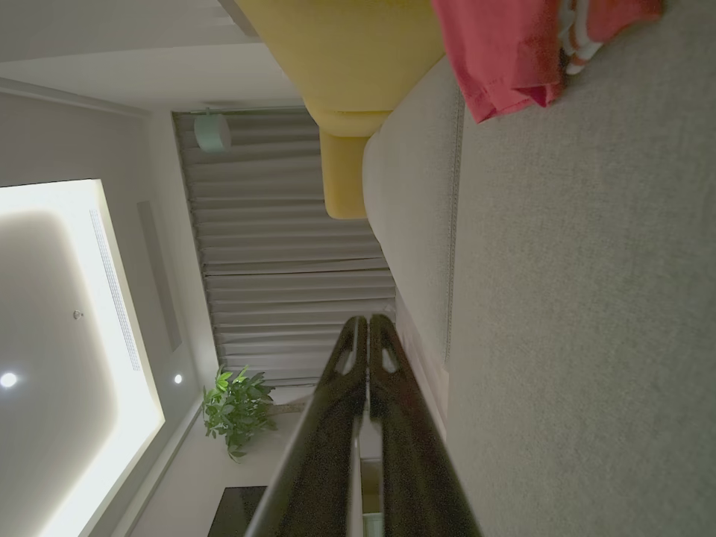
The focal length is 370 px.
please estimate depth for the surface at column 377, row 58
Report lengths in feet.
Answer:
2.4
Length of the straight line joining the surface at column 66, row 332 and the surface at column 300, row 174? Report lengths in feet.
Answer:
7.6
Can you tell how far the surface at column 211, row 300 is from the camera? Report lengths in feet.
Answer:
13.2
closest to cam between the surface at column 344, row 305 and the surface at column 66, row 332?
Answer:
surface at column 66, row 332
